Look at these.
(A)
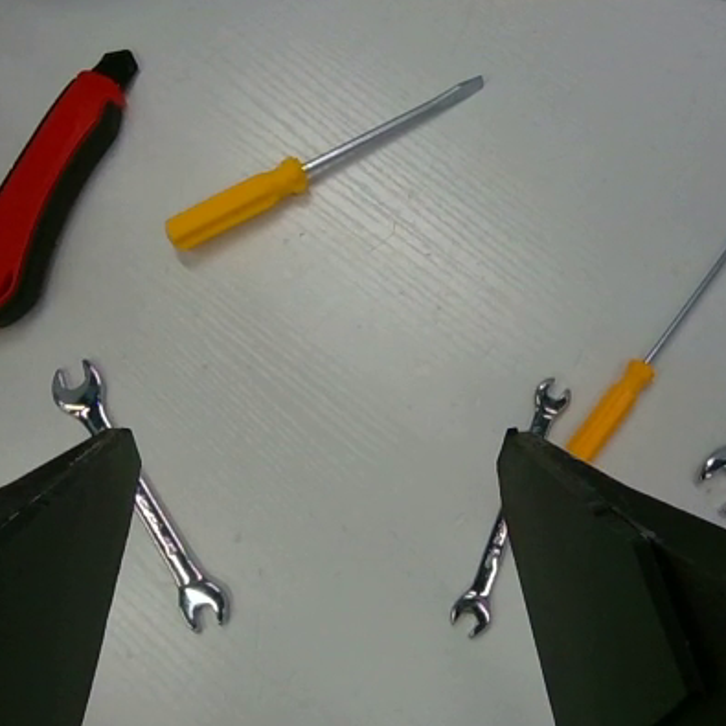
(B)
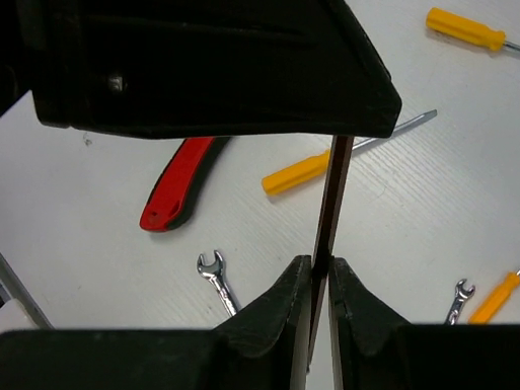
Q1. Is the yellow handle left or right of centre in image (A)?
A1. Left

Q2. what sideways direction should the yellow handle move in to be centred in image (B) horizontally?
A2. Left

